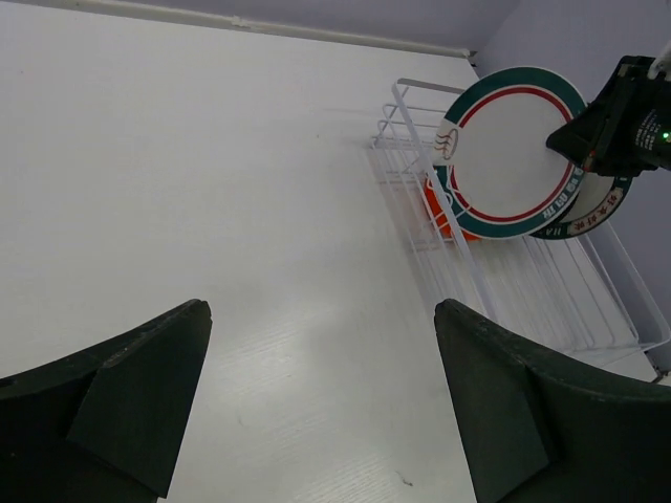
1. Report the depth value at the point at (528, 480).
It's roughly 7.8 cm from the lens.
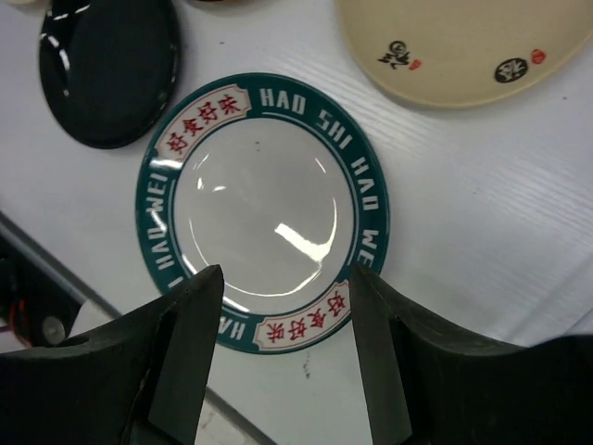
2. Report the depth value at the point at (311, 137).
It's roughly 25.7 cm from the lens.
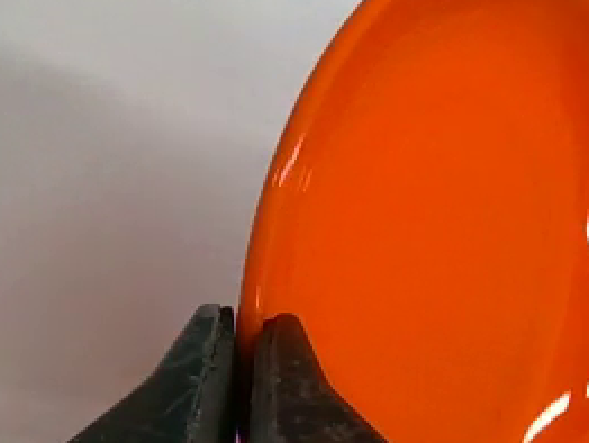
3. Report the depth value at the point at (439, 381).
It's roughly 18.4 cm from the lens.
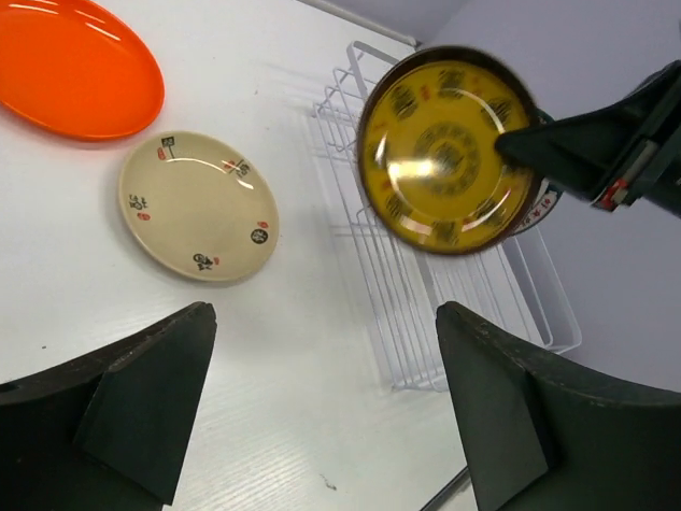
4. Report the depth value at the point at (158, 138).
It's roughly 37.7 cm from the lens.
